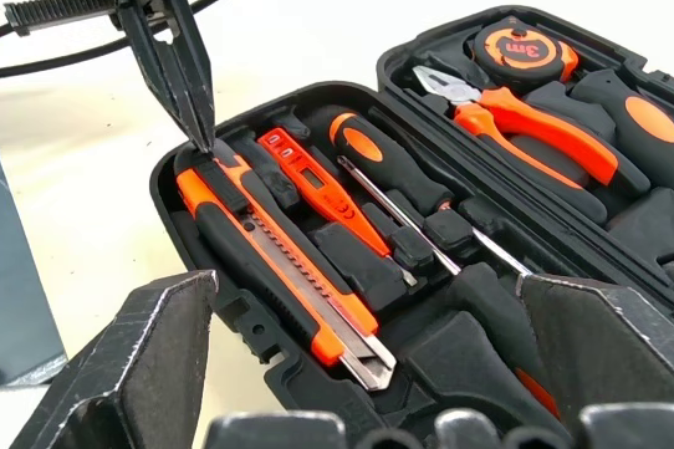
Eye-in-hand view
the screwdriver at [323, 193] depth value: 0.25 metres
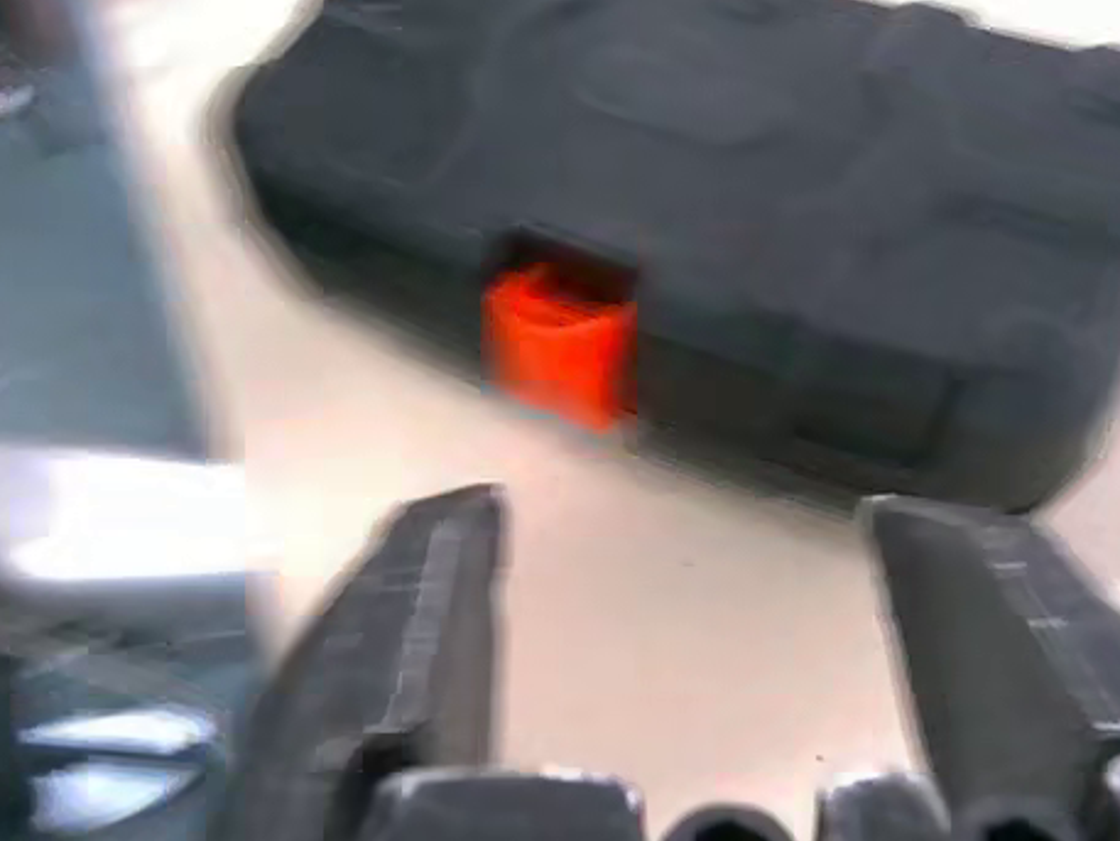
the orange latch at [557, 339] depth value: 0.21 metres
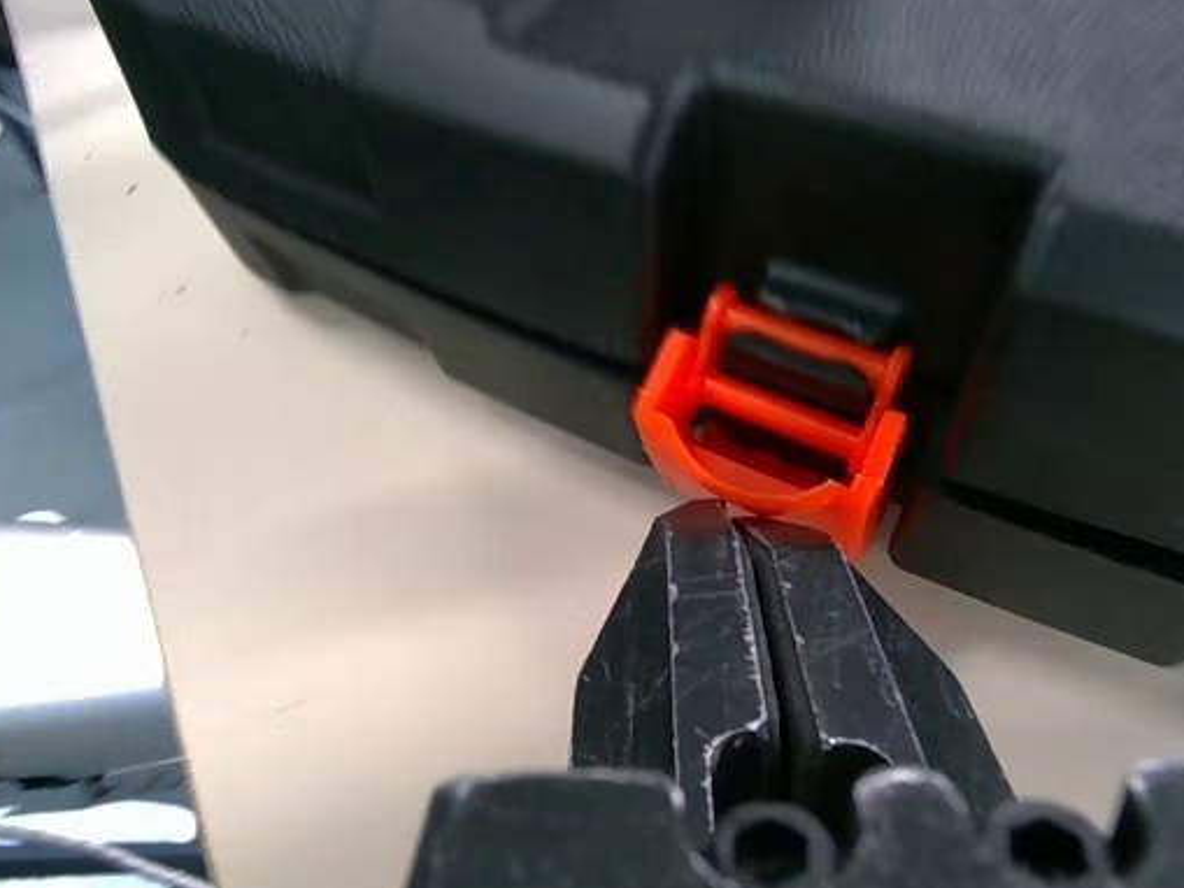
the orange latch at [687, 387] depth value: 0.11 metres
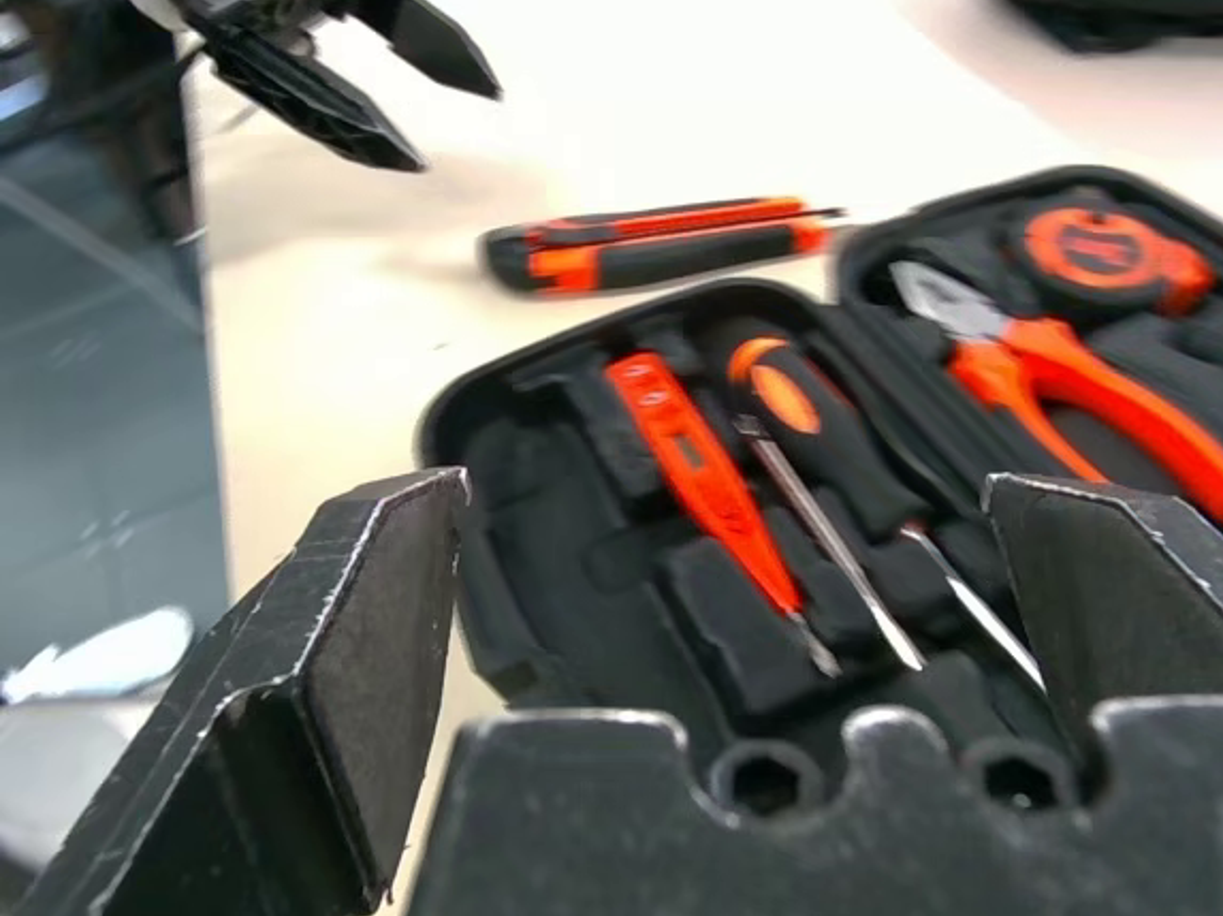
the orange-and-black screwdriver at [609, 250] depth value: 0.33 metres
